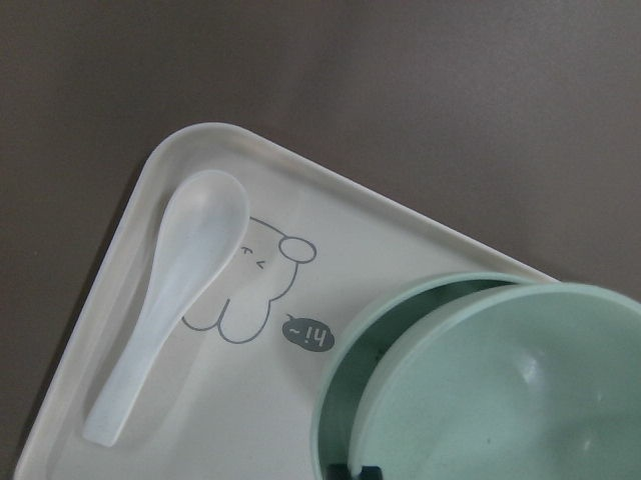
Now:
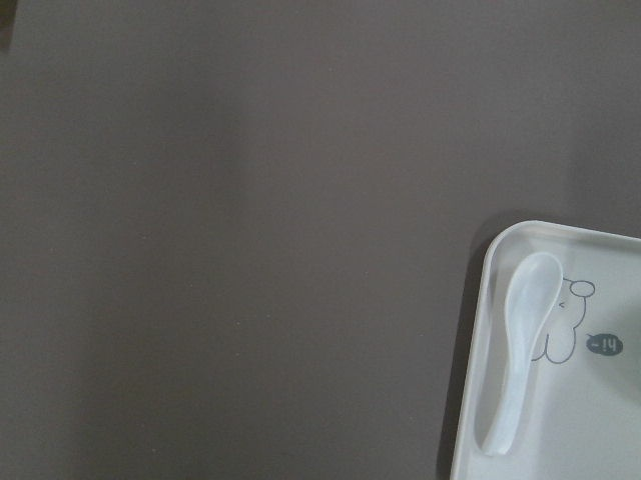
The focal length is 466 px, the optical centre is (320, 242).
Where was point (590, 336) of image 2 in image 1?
[291, 318]
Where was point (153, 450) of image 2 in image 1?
out of view
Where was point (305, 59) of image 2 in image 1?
out of view
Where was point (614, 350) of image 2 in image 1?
[320, 345]
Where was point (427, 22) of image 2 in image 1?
out of view
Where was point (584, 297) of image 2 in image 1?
[297, 262]
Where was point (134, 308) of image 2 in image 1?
out of view
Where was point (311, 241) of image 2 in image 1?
out of view
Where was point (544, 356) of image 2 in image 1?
[215, 328]
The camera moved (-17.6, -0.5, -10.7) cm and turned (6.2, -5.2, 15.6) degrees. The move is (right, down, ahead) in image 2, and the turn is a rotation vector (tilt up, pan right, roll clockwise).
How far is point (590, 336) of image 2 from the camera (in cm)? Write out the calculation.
Match in image 1: (291, 318)
Lens distortion: small
With the camera's turn undone = (291, 318) rotated by (-6.2, 5.2, -15.6) degrees = (362, 370)
Parallax in x = 362 − 590 = -228 px
Pixels from centre = 362 − 320 = 42 px
Depth = (focal length × move right − pixels from centre × move ahead) / parallax = (466 × (-17.6) − 42 × (-10.7)) / (-228) = (-8201.6 − (-449.4)) / (-228) = -7752.2 / (-228) = 34.0 cm
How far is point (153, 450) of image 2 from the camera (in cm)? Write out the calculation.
Match in image 1: out of view, so can't triangulate
Estimated depth ≈ 31.6 cm
